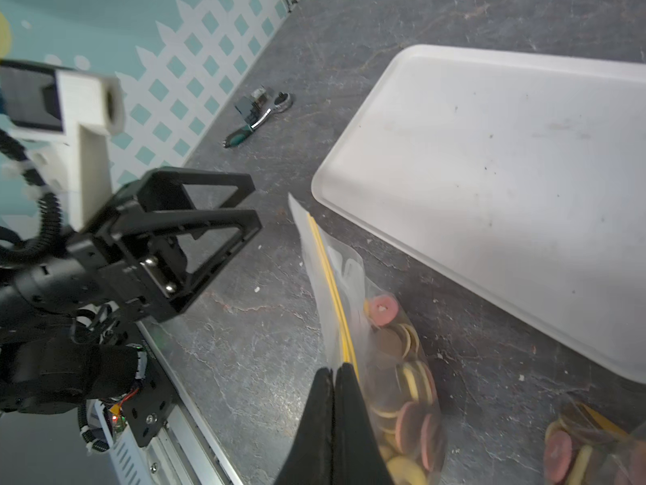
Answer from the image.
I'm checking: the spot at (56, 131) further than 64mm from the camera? yes
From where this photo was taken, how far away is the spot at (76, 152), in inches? roughly 6.4in
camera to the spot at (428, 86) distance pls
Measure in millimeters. roughly 373mm
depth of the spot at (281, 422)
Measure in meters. roughly 0.303m
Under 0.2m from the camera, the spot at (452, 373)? no
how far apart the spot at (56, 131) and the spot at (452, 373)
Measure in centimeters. roughly 33.5cm
